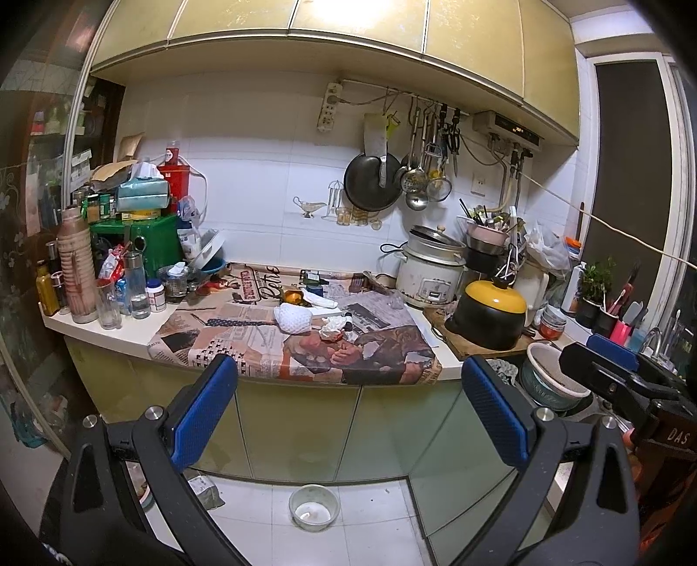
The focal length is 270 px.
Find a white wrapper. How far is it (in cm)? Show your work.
Position in the image: (320, 301)
Edges: (303, 294), (335, 307)
Size in the image = √((335 − 303)² + (307 − 294)²) = 35 px
Actual size ≈ 11.0 cm
Depth = focal length × actual size / size in the image = 270 × 11.0 / 35 = 84.9 cm
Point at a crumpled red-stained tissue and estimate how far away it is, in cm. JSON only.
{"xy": [334, 328], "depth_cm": 68.0}
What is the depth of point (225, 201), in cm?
93.9
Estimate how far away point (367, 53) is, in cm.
57.9
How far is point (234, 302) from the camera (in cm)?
79.6
